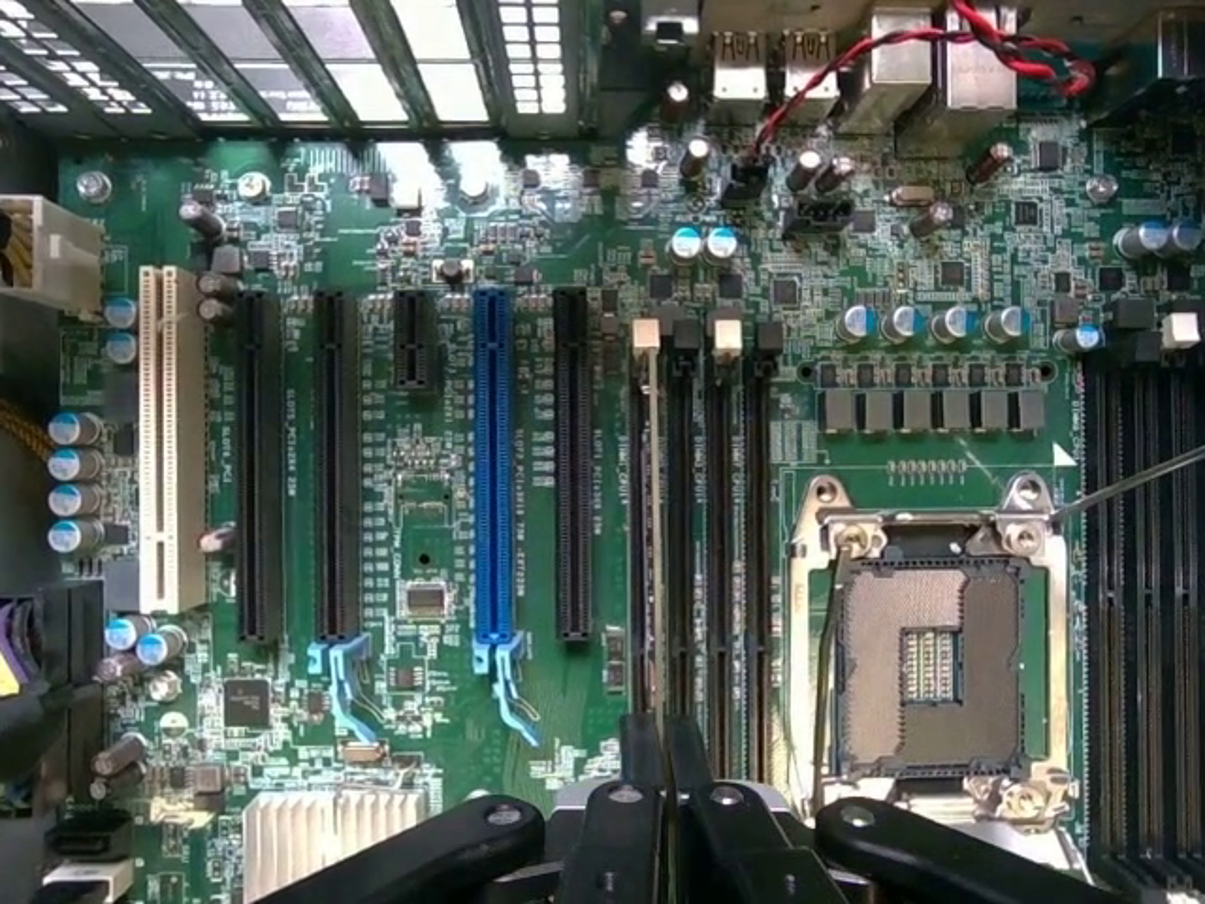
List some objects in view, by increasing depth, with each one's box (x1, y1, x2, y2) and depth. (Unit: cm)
- white expansion slot: [137, 267, 207, 614]; 18.1 cm
- black expansion slot: [744, 322, 785, 782]; 18.4 cm
- silver heatsink: [243, 789, 427, 904]; 18.7 cm
- black expansion slot: [665, 318, 702, 716]; 18.7 cm
- black memory slot: [233, 290, 284, 644]; 18.8 cm
- blue expansion slot: [473, 288, 537, 744]; 18.9 cm
- black expansion slot: [392, 288, 442, 394]; 18.9 cm
- black expansion slot: [313, 292, 362, 642]; 19.1 cm
- black expansion slot: [552, 288, 593, 644]; 19.4 cm
- green motherboard: [60, 113, 1194, 904]; 19.5 cm
- black memory slot: [704, 358, 734, 776]; 19.6 cm
- black memory slot: [627, 377, 651, 712]; 19.7 cm
- CPU socket: [781, 473, 1073, 827]; 19.9 cm
- black expansion slot: [1084, 356, 1205, 891]; 20.0 cm

